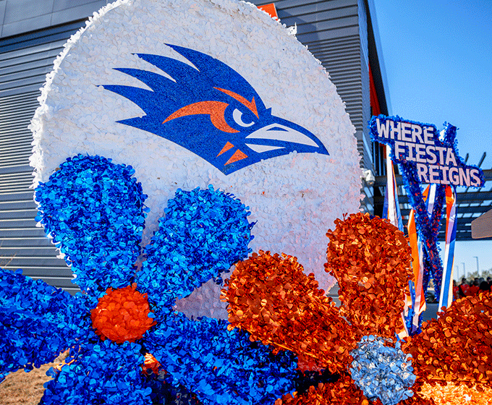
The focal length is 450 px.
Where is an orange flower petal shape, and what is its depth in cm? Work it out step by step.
Position in the image: (289, 311)
Endpoints: (235, 269), (351, 360)
Span in the image = √((351 - 235)² + (360 - 269)²) = 147 px
Physical span ≈ 48.9 cm
Depth = focal length × physical span / span in the image = 450 × 48.9 / 147 = 149.7 cm
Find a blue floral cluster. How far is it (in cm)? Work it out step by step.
Position in the image: (95, 220)
Endpoints: (79, 155), (112, 286)
Span in the image = √((112 - 79)² + (286 - 155)²) = 135 px
Physical span ≈ 48.9 cm
Depth = focal length × physical span / span in the image = 450 × 48.9 / 135 = 163.0 cm
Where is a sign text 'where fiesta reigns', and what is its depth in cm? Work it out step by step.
Position in the image: (425, 151)
Endpoints: (371, 121), (481, 184)
Span in the image = √((481 - 371)² + (184 - 121)²) = 127 px
Physical span ≈ 84.9 cm
Depth = focal length × physical span / span in the image = 450 × 84.9 / 127 = 300.8 cm
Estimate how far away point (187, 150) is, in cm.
200.0
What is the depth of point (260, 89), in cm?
215.3
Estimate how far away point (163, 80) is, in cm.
201.1
